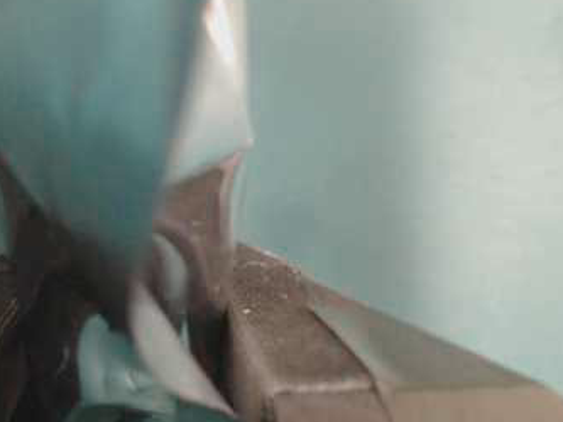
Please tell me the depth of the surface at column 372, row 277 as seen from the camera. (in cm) roughly 16.4 cm
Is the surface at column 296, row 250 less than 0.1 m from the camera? no
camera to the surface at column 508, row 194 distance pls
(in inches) roughly 6.7 in
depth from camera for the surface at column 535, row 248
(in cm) roughly 17.0 cm
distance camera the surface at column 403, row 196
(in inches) roughly 6.6 in
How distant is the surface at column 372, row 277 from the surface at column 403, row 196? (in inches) roughly 0.5 in
